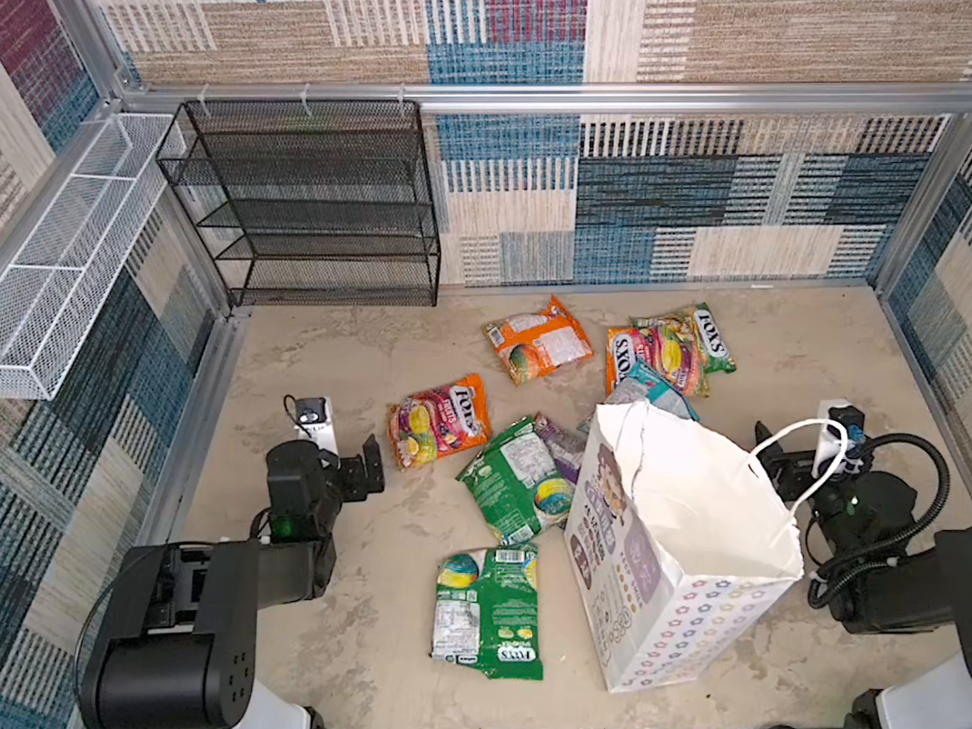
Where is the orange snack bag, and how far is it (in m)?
(535, 344), 1.112 m
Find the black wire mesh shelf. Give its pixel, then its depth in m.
(302, 203), 1.135 m
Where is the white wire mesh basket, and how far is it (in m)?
(25, 340), 0.712 m
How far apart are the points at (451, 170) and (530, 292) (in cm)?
28.3
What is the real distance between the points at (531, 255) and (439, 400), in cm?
34.4
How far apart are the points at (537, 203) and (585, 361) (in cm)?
27.7
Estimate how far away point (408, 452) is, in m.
0.989
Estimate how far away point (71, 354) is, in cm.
70.5
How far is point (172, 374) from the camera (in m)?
1.106
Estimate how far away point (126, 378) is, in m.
0.974
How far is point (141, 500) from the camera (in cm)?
100.1
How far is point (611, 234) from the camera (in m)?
1.206
